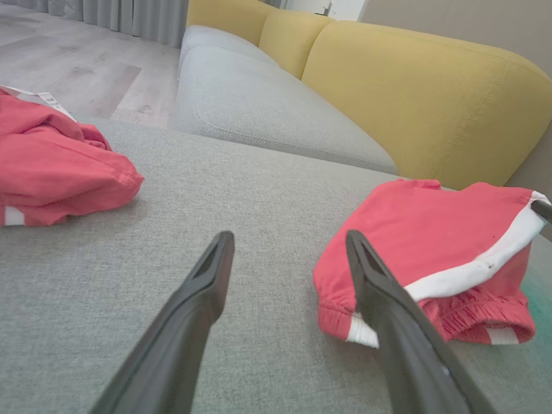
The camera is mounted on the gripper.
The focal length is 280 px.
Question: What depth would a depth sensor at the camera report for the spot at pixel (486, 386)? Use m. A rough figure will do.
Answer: Around 0.18 m.

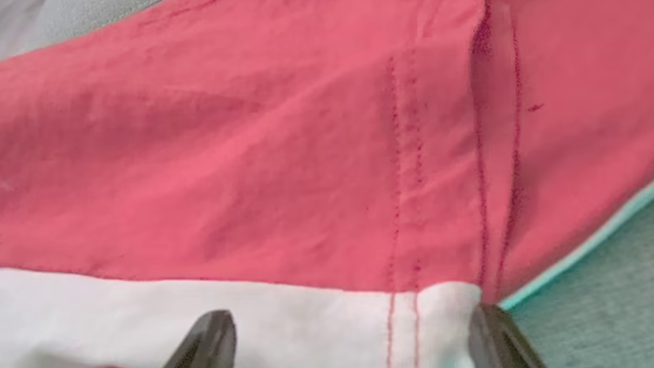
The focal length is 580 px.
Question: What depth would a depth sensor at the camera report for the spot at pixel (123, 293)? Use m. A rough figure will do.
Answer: Around 0.12 m.

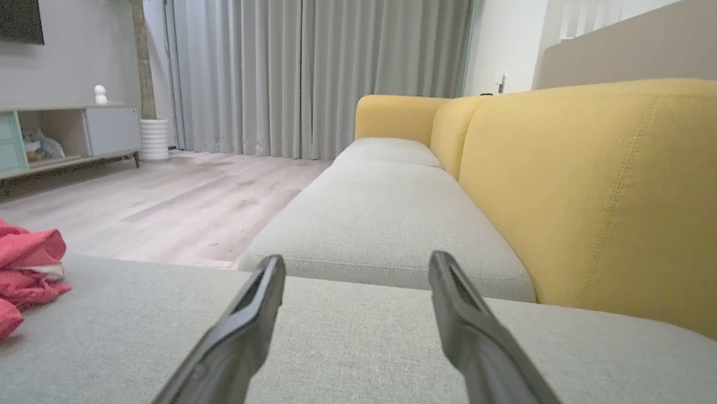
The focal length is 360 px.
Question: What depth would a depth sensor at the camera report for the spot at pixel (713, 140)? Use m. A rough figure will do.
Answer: Around 0.49 m.

